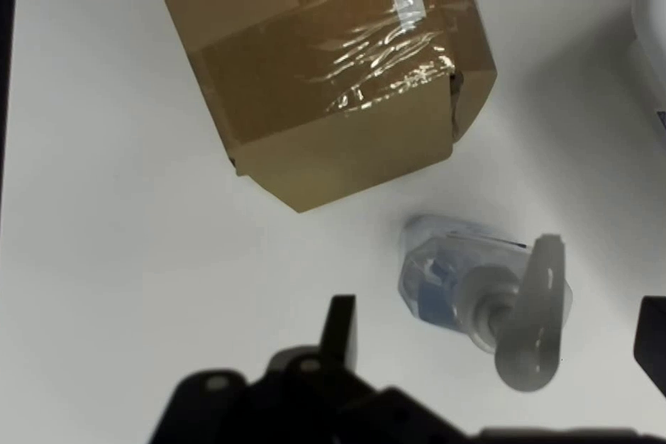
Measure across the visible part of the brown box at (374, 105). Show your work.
True span ~ 13.7 cm
Endpoints: (208, 105), (482, 105)
Apparent span = 482 - 208 = 274 px
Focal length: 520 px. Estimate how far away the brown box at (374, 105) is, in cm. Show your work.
Distance from the camera = focal length * true span / apparent span = 520 * 13.7 / 274 = 26.0 cm
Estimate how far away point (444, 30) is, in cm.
23.6
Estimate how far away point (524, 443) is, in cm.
9.4
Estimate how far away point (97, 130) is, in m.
0.296
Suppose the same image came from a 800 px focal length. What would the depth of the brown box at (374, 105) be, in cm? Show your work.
Distance from the camera = focal length * true span / apparent span = 800 * 13.7 / 274 = 40.0 cm
